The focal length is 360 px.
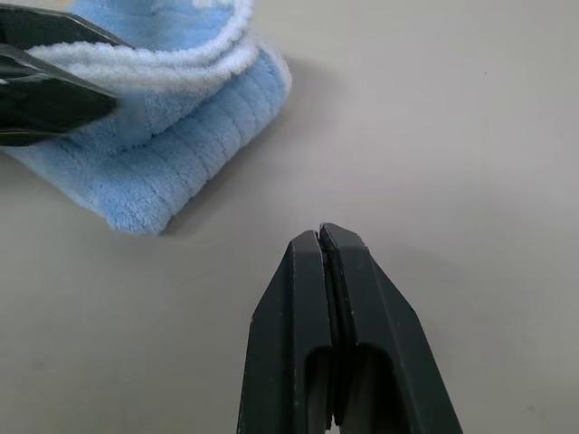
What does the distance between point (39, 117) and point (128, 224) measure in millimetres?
45

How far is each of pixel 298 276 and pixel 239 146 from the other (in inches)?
3.76

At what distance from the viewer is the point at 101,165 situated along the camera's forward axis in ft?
0.436

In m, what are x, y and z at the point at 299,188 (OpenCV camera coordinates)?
(0.006, -0.012, 0.149)

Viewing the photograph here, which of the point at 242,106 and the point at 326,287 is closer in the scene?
the point at 326,287

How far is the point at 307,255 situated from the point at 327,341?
0.069ft

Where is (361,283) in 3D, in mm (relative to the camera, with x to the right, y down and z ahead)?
(14, 12, 66)

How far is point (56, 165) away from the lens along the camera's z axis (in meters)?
0.134

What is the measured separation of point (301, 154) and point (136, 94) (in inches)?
2.89

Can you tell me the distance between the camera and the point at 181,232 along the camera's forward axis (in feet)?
0.470

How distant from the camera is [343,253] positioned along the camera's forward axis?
0.241ft

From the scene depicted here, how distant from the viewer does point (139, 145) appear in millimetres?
134

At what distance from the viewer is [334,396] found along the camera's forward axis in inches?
2.50

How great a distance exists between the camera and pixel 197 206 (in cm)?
14.9

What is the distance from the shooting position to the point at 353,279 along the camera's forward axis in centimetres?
6.7

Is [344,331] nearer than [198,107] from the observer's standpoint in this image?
Yes

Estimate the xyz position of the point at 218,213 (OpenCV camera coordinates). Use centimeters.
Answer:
(-2.7, -0.1, 14.6)

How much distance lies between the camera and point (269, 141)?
0.167m

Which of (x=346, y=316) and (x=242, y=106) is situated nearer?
(x=346, y=316)

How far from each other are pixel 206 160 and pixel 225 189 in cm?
1.6

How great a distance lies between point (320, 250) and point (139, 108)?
0.273 feet
